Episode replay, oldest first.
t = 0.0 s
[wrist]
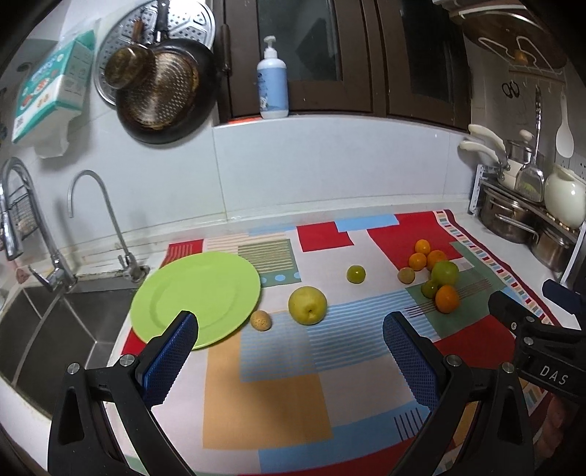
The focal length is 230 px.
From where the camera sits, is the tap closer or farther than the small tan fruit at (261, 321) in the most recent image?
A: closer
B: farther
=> B
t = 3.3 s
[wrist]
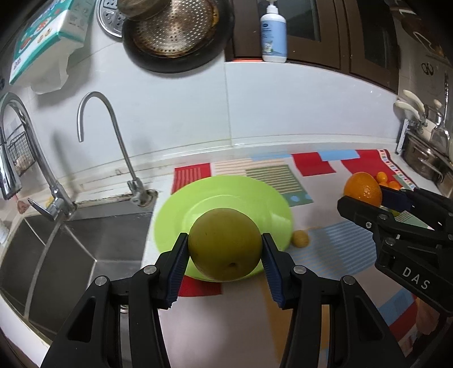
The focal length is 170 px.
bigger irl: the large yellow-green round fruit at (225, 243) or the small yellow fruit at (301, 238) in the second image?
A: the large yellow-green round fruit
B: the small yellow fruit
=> A
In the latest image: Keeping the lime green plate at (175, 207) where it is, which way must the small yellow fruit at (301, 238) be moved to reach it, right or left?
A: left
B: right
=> A
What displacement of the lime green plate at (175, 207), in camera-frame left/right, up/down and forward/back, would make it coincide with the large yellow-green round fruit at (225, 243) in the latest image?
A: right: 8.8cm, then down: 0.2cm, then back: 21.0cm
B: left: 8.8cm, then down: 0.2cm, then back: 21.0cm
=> A
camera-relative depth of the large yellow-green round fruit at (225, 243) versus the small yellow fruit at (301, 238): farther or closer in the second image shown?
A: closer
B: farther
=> A
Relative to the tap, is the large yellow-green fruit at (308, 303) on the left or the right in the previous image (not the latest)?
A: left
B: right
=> B
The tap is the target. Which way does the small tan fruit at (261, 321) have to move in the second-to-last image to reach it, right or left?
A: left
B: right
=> A
